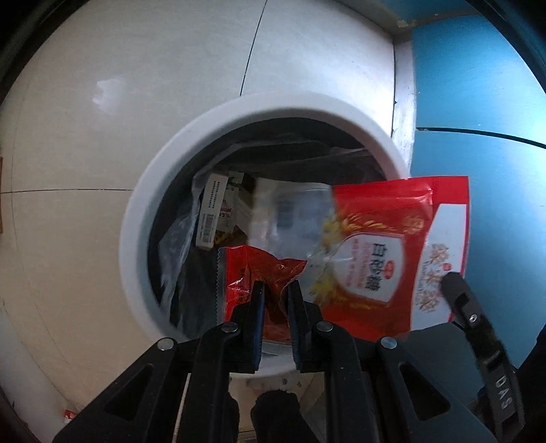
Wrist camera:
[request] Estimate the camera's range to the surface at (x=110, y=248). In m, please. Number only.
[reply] 0.307
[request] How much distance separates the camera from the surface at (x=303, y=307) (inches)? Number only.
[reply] 3.7
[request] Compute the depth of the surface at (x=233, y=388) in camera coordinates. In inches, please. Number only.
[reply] 20.5
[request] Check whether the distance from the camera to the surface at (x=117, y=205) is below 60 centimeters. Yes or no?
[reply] yes
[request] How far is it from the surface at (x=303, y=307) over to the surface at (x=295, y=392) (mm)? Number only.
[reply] 812
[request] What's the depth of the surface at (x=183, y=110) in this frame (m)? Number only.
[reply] 0.285
